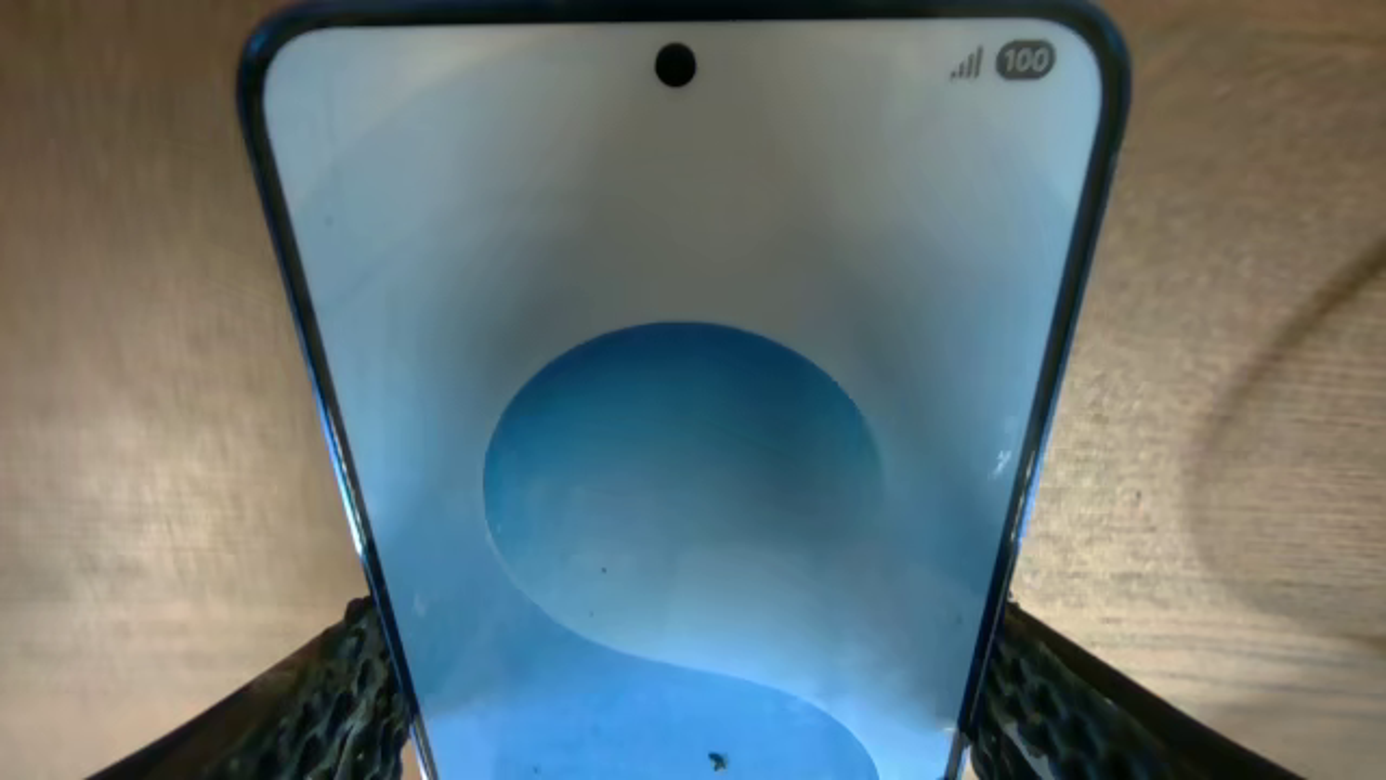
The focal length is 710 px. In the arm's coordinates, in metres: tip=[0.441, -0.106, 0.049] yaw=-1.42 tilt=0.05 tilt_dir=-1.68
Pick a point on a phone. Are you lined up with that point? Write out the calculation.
Phone: at (685, 235)
Going straight down, the gripper lands at: (687, 640)
Error right in the picture: about -0.001 m
Error up in the picture: about 0.057 m
Picture right, in the arm's axes = (cos(yaw), sin(yaw)) = (cos(-1.42), sin(-1.42)) = (0.150, -0.989)
Picture up, in the arm's axes = (-sin(yaw), cos(yaw)) = (0.989, 0.150)
Move = error right * picture right + error up * picture up = -0.001 * (0.150, -0.989) + 0.057 * (0.989, 0.150) = (0.056, 0.010) m
Goal = tip + move = (0.441, -0.106) + (0.056, 0.010) = (0.497, -0.096) m
Length of the move = sqrt(0.056^2 + 0.010^2) = 0.057 m
Lined up (within 0.02 m)? 0.057 >= 0.02, so no
